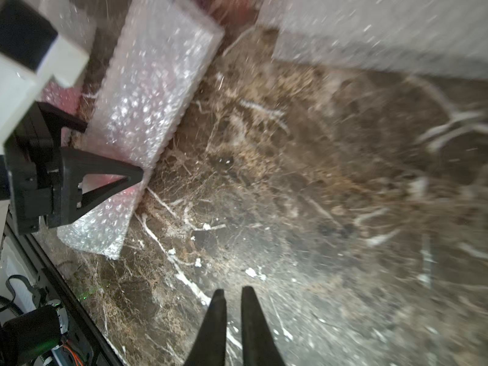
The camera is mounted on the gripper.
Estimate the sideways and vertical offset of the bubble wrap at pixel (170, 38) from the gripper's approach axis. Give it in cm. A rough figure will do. 6 centimeters to the left, 11 centimeters up
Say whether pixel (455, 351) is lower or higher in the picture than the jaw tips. Lower
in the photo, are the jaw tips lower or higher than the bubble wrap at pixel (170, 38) Lower
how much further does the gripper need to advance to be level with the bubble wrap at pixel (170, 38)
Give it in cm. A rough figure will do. About 15 centimeters
